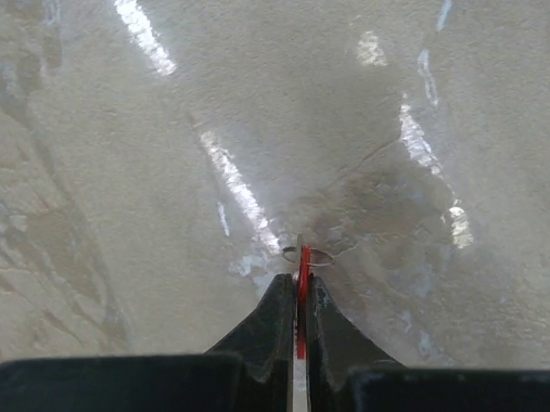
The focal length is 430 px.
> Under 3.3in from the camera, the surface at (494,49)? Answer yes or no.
No
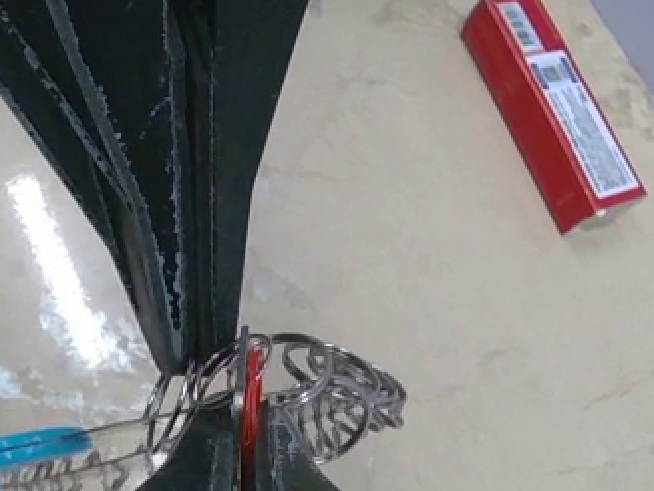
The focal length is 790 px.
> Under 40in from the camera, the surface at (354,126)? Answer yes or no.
Yes
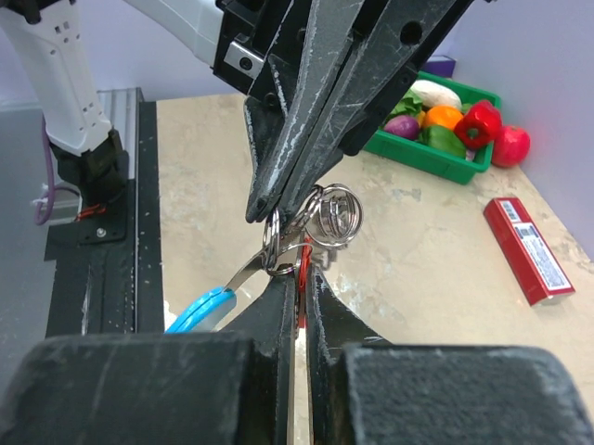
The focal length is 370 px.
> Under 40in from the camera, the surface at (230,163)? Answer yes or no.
Yes
